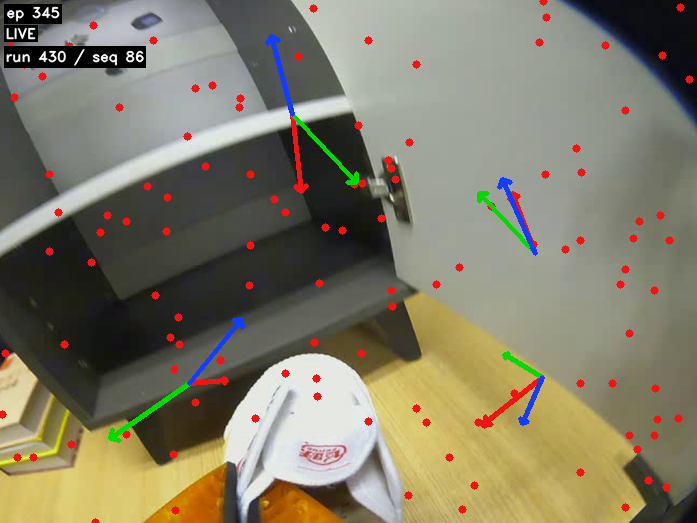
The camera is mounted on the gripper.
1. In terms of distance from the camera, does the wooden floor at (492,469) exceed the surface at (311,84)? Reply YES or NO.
NO
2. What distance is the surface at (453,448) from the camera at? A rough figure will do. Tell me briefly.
26 cm or so.
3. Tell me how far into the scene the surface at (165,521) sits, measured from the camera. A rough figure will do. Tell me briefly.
About 7 cm from the camera.
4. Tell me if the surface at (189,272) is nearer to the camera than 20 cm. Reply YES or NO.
NO
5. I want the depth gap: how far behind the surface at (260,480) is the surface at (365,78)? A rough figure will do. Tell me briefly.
13 cm, approximately.
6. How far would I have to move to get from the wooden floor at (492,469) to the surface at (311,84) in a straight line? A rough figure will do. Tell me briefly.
About 45 cm.
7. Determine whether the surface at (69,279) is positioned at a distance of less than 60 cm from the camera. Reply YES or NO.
YES
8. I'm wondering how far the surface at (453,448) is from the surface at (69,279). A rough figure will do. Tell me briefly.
roughly 43 cm
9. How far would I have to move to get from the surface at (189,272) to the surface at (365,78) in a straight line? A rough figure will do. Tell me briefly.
roughly 36 cm
